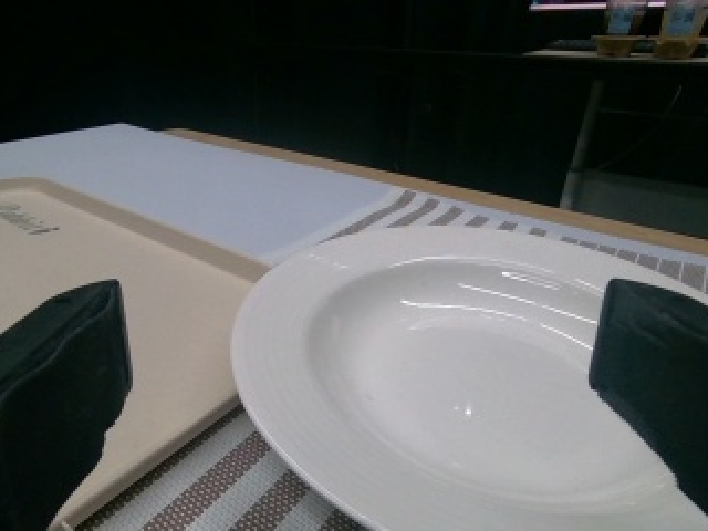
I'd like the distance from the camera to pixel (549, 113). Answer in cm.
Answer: 155.4 cm
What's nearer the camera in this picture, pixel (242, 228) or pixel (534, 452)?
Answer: Pixel (534, 452)
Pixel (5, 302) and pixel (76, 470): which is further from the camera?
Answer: Pixel (5, 302)
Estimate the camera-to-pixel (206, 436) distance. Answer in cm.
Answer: 18.2 cm
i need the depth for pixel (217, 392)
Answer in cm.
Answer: 20.3 cm
